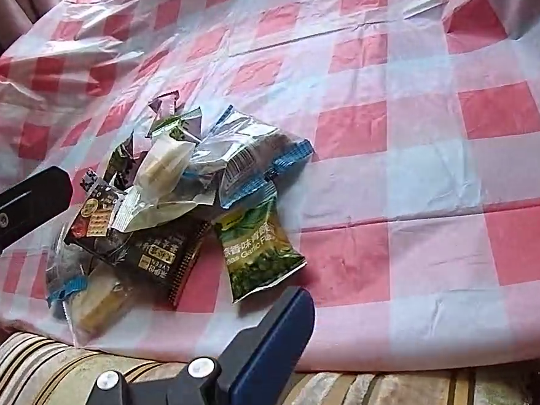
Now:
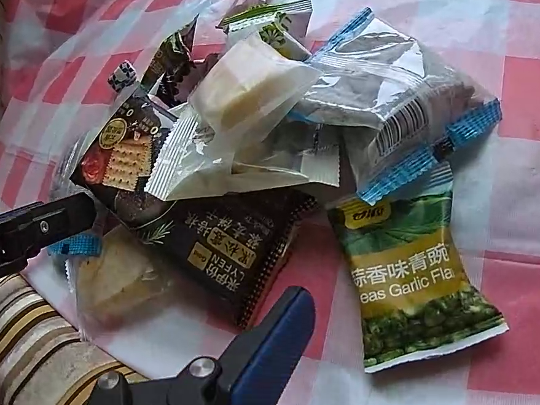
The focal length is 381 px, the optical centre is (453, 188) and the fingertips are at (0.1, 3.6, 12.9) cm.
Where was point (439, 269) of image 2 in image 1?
[264, 236]
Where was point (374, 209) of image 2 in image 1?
[236, 217]
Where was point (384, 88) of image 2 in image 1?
[233, 146]
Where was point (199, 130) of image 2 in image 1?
[139, 193]
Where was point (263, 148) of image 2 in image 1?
[174, 195]
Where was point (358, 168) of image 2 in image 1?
[221, 193]
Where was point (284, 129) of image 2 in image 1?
[188, 186]
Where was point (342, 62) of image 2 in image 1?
[214, 139]
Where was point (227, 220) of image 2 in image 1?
[159, 239]
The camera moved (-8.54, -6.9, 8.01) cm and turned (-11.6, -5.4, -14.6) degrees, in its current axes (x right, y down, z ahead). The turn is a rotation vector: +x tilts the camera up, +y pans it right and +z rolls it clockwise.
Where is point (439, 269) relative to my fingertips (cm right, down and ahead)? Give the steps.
Same point in image 1: (264, 236)
Lens distortion: large, but it has little effect on this depth
Without the rotation = (264, 236) rotated by (11.6, 5.4, 14.6) degrees = (309, 116)
Shift in y = 116 − 269 = -153 px
Pixels from centre = 116 − 188 = -72 px
Depth = (focal length × move down − pixels from centre × move ahead) ÷ shift = (381 × (-6.9) − (-72) × 8.01) ÷ (-153) = (-2628.9 − (-576.72)) ÷ (-153) = -2052.18 ÷ (-153) = 13.4 cm
Right of the camera = (x − centre x) × depth ÷ focal length = (439 − 453) × 13.4 ÷ 381 = -0.5 cm
Down from the camera = (y − centre y) × depth ÷ focal length = (269 − 188) × 13.4 ÷ 381 = 2.8 cm
Offset = (right, down, depth) − fingertips = (-0.5, 2.8, 13.4) − (0.1, 3.6, 12.9) = (-0.6, -0.8, 0.5) cm
Would the fingertips close on that exact spot? maybe
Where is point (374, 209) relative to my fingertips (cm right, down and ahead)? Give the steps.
Same point in image 1: (236, 217)
Lens distortion: large, but it has little effect on this depth
Without the rotation = (236, 217) rotated by (11.6, 5.4, 14.6) degrees = (287, 91)
Shift in y = 91 − 209 = -118 px
Pixels from centre = 91 − 188 = -97 px
Depth = (focal length × move down − pixels from centre × move ahead) ÷ shift = (381 × (-6.9) − (-97) × 8.01) ÷ (-118) = (-2628.9 − (-776.97)) ÷ (-118) = -1851.93 ÷ (-118) = 15.7 cm
Right of the camera = (x − centre x) × depth ÷ focal length = (374 − 453) × 15.7 ÷ 381 = -3.3 cm
Down from the camera = (y − centre y) × depth ÷ focal length = (209 − 188) × 15.7 ÷ 381 = 0.9 cm
Offset = (right, down, depth) − fingertips = (-3.3, 0.9, 15.7) − (0.1, 3.6, 12.9) = (-3.4, -2.7, 2.8) cm
Would the fingertips close on that exact spot? no
